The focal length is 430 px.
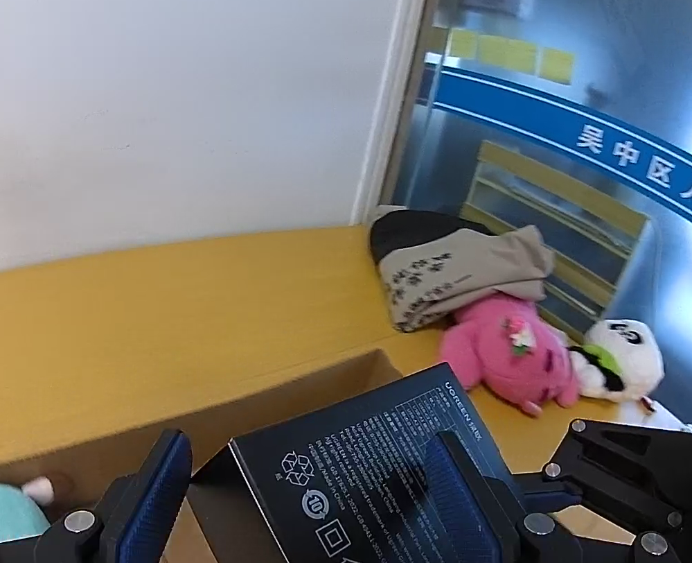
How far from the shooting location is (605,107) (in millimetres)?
696

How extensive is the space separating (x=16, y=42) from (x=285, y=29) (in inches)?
19.12

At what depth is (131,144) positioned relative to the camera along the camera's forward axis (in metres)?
0.635

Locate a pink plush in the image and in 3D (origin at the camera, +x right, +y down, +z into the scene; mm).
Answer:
(509, 360), at (219, 100, 532)

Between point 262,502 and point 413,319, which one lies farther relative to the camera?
point 413,319

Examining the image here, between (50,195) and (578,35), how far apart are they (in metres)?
1.057

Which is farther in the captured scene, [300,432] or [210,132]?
[210,132]

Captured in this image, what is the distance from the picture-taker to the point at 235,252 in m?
0.792

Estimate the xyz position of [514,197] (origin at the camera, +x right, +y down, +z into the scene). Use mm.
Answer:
(384, -196, 908)

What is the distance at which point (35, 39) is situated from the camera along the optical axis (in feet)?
1.434

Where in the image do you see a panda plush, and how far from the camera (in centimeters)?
[620,360], 59.4 centimeters

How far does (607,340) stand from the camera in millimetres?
630

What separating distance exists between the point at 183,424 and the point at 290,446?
9.47 inches

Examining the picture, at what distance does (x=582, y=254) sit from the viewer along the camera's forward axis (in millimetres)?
805

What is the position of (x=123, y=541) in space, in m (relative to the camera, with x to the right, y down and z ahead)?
(-0.040, 0.047, 0.060)

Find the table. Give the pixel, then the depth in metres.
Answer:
(38, 332), 0.454 metres

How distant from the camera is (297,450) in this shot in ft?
0.348

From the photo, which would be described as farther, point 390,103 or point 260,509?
point 390,103

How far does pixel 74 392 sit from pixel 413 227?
26.58 inches

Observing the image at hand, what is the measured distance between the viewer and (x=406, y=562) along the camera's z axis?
0.328 feet

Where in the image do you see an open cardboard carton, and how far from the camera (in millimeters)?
[315, 384], 399 millimeters

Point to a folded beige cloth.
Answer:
(454, 270)
